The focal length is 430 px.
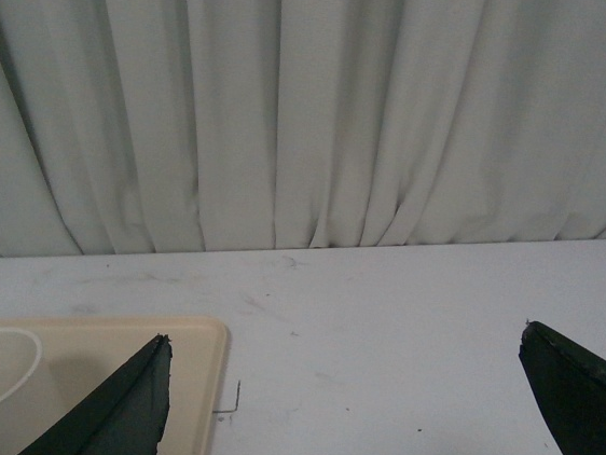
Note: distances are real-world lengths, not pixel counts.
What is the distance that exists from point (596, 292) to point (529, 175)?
0.565 ft

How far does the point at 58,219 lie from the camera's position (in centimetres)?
56.9

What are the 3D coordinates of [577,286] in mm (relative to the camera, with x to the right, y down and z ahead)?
(357, 77, 560)

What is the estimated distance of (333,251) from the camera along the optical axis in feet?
2.059

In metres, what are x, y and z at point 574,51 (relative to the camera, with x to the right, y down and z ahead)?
(0.304, -0.198, 0.490)

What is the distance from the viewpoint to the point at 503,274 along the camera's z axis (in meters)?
0.583

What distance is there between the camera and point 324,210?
0.580 m

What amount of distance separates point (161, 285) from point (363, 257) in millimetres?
281

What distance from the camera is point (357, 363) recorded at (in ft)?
1.448

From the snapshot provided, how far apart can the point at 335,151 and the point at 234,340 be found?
0.255 meters

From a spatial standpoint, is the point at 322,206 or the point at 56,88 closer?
the point at 56,88

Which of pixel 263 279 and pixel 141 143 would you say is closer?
pixel 141 143

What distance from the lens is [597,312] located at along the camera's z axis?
20.35 inches

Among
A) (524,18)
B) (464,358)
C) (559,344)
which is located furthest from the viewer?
(524,18)

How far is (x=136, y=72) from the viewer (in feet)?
1.506

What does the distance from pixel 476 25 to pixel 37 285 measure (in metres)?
0.612

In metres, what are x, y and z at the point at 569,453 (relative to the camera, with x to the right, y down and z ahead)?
(0.053, 0.045, 0.085)

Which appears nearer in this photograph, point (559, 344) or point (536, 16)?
point (559, 344)

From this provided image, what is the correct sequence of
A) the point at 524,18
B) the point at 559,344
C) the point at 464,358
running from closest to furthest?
1. the point at 559,344
2. the point at 464,358
3. the point at 524,18

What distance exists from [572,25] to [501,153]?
155 millimetres

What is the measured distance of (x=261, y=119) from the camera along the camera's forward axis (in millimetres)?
511

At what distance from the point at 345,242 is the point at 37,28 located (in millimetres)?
449

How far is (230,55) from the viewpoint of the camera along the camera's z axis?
0.466m
